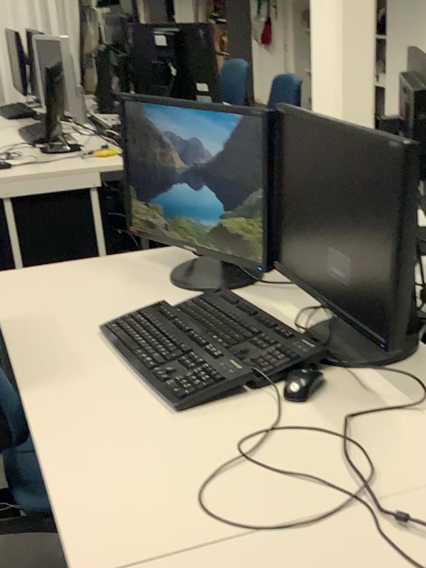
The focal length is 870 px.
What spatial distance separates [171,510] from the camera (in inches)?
48.7

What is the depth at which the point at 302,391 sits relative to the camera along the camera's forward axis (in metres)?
1.55

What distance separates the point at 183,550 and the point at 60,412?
1.58 feet

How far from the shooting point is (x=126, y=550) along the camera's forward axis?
1153 millimetres

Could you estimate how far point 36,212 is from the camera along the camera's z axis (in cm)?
379

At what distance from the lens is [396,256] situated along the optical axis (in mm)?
1421

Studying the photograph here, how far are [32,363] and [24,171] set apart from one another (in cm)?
204

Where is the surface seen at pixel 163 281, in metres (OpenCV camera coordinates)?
(-0.12, -0.01, 2.17)

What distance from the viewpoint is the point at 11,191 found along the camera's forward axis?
141 inches

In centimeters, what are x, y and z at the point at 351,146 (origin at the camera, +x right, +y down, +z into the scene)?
(25, -25, 156)

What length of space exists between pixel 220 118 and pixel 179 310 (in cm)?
48

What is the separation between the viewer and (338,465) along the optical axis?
1.32m

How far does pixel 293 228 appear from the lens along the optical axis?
1.84 metres

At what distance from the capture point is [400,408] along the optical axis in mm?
1479

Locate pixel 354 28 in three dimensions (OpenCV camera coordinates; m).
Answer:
(0.56, -1.00, 3.44)
